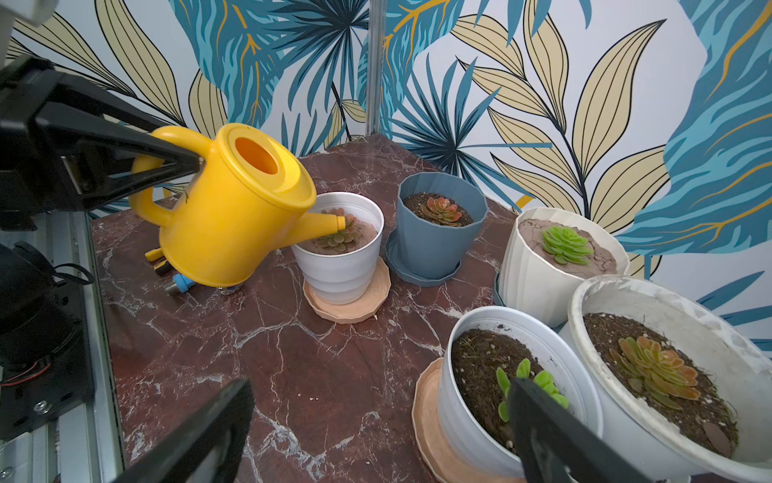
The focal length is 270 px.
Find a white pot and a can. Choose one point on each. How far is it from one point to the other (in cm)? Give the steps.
White pot: at (342, 267), depth ~ 32.7 cm
Can: at (234, 208), depth ~ 21.9 cm
Offset in the image plane ~ 9.1 cm
Depth offset = 32.7 - 21.9 = 10.8 cm
Distance = sqrt(offset in the image plane**2 + depth offset**2) = sqrt(9.1**2 + 10.8**2) = 14.1 cm
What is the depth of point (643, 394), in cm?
25.1
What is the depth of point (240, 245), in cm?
24.0
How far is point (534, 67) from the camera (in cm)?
51.2
